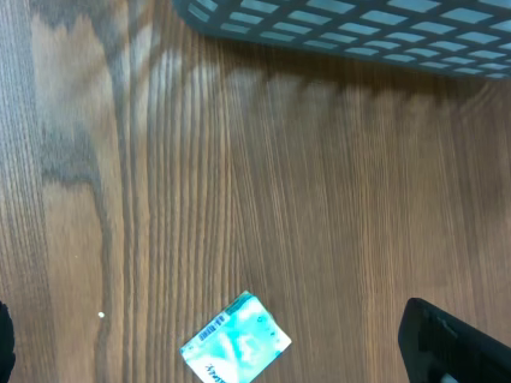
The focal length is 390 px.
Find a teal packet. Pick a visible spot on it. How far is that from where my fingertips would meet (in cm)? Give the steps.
Where the fingertips would meet: pixel (202, 321), depth ≈ 9.5 cm
Teal packet: pixel (242, 340), depth ≈ 30.8 cm
Forward = object depth - fingertip depth = 30.8 - 9.5 = 21.3 cm
Right of the fingertips ≈ 2.9 cm
Down from the fingertips ≈ 9.0 cm
Total distance = √(forward² + right² + down²) = √(21.3² + 2.9² + 9.0²) = 23.3 cm
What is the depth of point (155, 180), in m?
0.317
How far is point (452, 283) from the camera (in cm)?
39.5
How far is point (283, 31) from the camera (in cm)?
27.5
